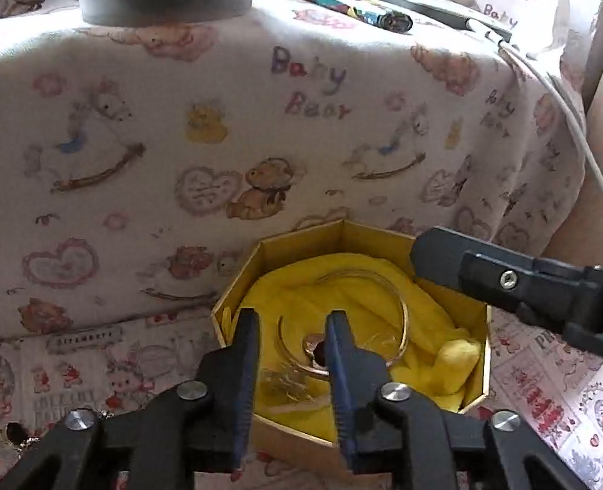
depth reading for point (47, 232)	125 mm
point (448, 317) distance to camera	184 mm
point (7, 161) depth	98 mm
